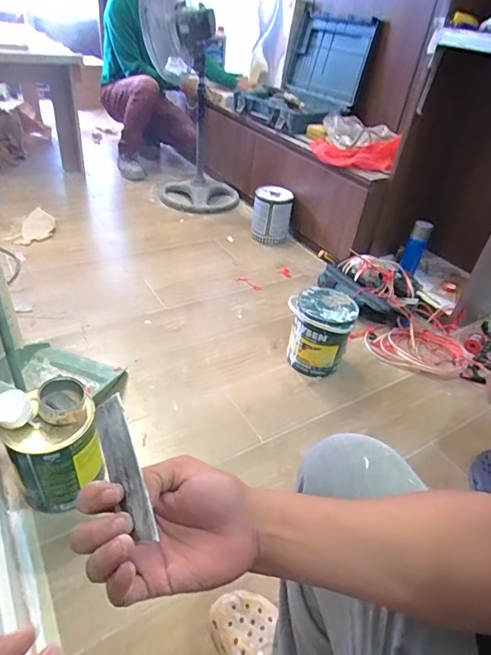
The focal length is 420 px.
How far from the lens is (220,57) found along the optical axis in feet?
7.872

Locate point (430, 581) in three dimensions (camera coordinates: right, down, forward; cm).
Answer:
(13.8, 18.9, 31.3)

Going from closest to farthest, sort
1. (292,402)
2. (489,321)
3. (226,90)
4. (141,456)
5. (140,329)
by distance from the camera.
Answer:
(141,456) → (292,402) → (140,329) → (489,321) → (226,90)

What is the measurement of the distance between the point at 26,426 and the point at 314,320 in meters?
0.711

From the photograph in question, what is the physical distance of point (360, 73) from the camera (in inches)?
72.80

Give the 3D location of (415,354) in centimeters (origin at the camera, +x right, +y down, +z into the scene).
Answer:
(55.0, 8.7, 136.2)

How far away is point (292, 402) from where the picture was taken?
1.161 m

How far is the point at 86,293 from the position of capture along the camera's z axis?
4.760 ft

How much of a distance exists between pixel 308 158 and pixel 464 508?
5.258 ft

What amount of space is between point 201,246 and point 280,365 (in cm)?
77.6

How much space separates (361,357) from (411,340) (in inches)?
8.32

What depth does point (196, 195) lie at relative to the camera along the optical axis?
2.155 m

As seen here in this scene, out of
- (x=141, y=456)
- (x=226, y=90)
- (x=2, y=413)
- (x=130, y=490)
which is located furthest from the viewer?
(x=226, y=90)

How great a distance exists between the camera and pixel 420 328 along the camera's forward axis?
144.7 centimetres

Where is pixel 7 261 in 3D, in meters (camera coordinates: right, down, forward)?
(-0.871, -0.243, 1.543)

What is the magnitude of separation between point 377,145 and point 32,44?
1.905 meters

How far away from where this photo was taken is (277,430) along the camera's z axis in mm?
1077

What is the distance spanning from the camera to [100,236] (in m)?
1.770

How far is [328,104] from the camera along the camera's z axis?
2.015m

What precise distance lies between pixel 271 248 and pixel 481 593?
1.656 meters

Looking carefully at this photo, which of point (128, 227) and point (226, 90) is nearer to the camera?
point (128, 227)

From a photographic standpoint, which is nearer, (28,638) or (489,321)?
(28,638)

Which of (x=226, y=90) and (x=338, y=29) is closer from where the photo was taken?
(x=338, y=29)
